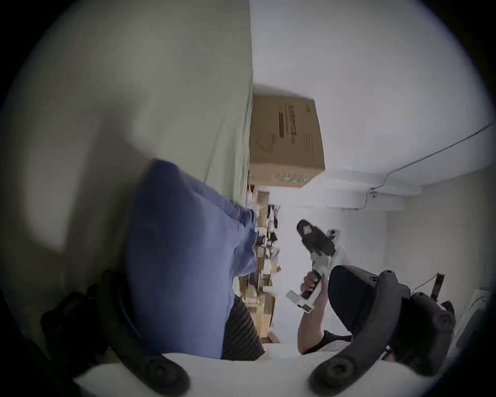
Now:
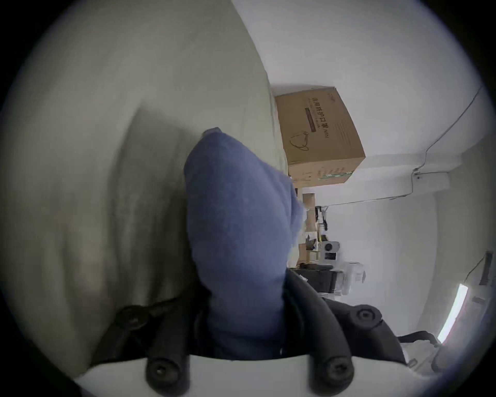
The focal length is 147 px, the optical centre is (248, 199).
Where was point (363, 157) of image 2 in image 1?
[323, 169]
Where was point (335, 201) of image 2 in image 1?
[288, 202]
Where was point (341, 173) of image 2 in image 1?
[299, 179]
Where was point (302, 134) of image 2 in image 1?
[270, 136]
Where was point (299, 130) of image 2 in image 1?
[267, 131]
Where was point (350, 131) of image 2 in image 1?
[316, 143]
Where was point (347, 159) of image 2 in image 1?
[307, 168]
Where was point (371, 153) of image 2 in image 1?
[331, 167]
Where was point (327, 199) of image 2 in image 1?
[281, 199]
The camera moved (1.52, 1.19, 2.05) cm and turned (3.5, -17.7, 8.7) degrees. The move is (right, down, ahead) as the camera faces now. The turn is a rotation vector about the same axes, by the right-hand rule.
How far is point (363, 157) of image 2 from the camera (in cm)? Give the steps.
In image 1: (323, 169)
Lens distortion: too large to triangulate
Depth by eye ~ 64.9 cm
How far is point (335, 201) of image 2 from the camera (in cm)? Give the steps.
In image 1: (288, 202)
Lens distortion: too large to triangulate
Depth by eye ~ 276.9 cm
